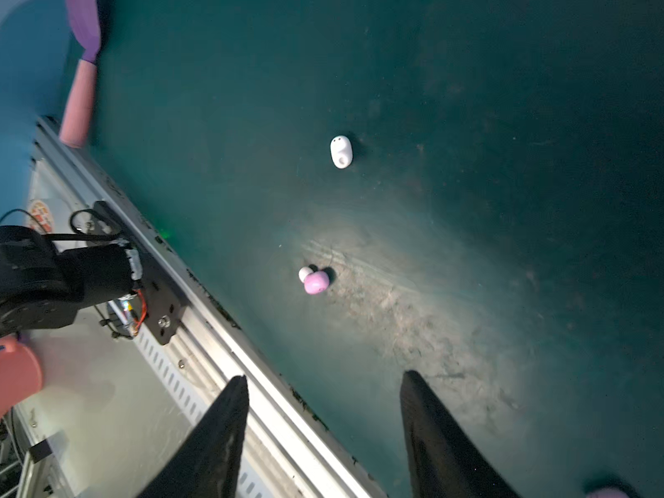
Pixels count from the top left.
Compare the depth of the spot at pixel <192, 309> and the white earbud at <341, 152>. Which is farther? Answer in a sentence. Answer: Measured from the camera, the farther of the spot at pixel <192, 309> and the white earbud at <341, 152> is the spot at pixel <192, 309>.
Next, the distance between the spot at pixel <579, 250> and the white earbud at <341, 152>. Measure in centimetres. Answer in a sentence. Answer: The direct distance between the spot at pixel <579, 250> and the white earbud at <341, 152> works out to 15.2cm.
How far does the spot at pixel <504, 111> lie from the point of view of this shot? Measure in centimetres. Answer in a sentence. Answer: The spot at pixel <504, 111> lies at roughly 16.8cm from the camera.
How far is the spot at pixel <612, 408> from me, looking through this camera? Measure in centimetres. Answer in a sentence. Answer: The spot at pixel <612, 408> is at a depth of 17.1cm.
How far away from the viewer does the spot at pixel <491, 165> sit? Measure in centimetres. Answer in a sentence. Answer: Judging by eye, the spot at pixel <491, 165> is 17.5cm from the camera.
